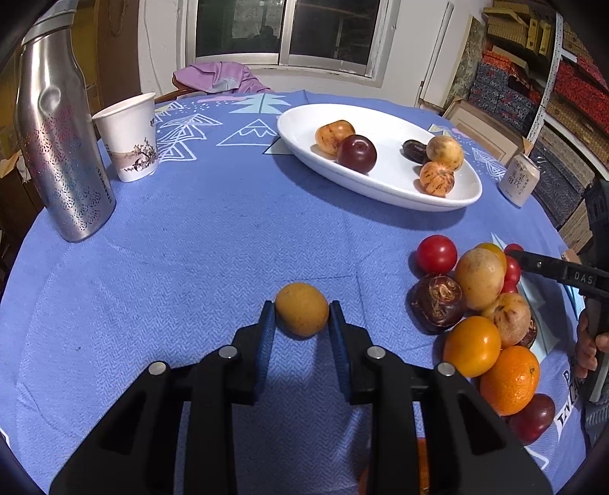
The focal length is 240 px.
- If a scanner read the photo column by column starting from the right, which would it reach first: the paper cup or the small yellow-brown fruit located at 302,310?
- the small yellow-brown fruit
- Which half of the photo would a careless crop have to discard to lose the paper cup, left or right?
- left
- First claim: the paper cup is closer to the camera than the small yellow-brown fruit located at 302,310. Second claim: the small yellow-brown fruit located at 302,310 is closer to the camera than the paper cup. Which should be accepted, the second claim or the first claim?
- the second claim
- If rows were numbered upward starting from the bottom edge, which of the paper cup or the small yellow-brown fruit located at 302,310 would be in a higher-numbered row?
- the paper cup
